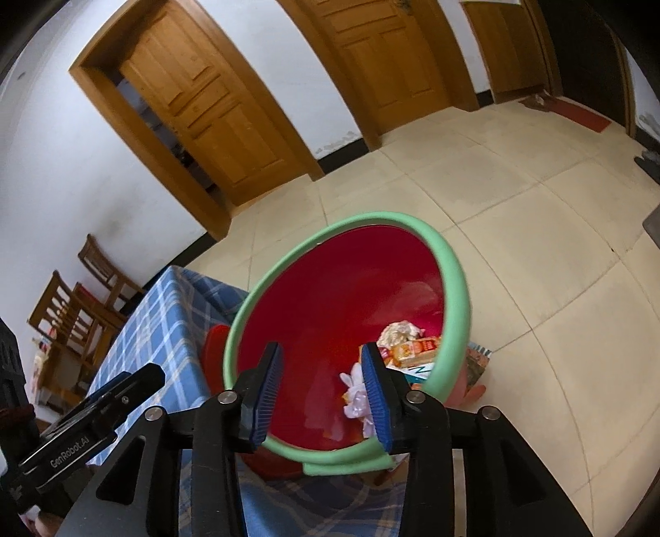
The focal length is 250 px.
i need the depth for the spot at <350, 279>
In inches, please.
about 13.0 inches
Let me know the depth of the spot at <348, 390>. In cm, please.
about 36.1 centimetres
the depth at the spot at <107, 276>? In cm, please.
about 179.1 centimetres
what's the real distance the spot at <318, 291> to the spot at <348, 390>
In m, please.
about 0.160 metres
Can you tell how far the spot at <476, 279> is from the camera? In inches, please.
about 27.7 inches
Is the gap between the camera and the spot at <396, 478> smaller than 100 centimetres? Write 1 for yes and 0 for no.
1
